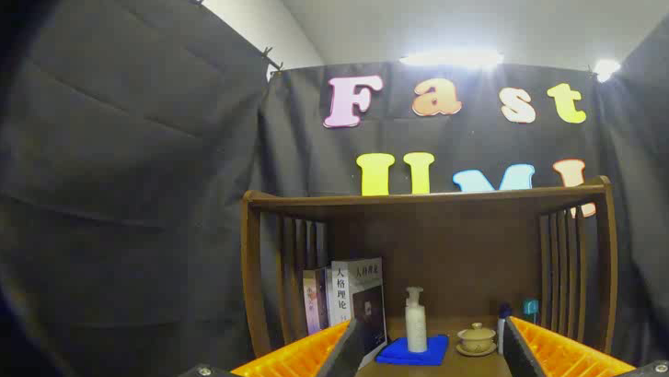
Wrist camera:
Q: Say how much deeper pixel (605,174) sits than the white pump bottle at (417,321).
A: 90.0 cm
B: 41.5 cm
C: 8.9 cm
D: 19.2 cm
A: B: 41.5 cm
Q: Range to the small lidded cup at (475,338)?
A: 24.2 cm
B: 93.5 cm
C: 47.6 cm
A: C: 47.6 cm
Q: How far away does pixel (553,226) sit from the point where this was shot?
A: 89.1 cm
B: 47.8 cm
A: B: 47.8 cm
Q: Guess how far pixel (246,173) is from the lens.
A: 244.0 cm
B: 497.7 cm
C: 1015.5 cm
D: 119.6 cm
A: D: 119.6 cm
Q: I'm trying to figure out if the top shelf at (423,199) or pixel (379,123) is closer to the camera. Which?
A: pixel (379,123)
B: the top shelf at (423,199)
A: B: the top shelf at (423,199)
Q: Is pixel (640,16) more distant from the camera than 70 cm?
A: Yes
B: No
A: A: Yes
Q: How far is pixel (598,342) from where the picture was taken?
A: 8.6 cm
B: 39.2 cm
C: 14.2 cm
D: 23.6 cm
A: D: 23.6 cm
